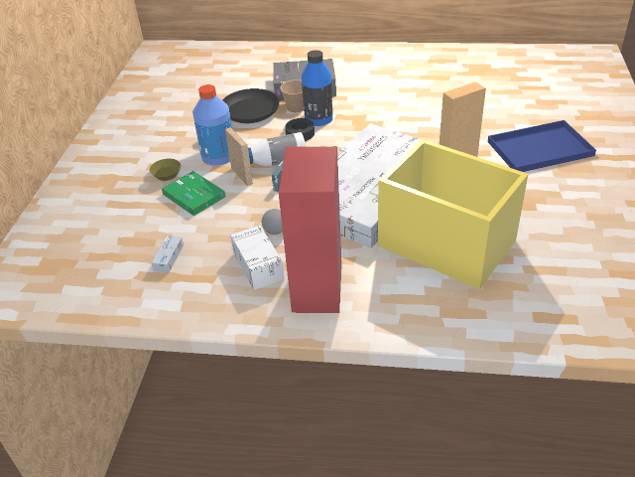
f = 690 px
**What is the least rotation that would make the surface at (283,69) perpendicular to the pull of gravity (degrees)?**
0

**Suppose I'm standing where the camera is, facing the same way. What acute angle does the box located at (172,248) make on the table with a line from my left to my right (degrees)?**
78

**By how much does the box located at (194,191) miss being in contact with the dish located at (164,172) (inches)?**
0.7

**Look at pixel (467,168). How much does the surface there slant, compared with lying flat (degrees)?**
90

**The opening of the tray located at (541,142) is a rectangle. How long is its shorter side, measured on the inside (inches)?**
4.1

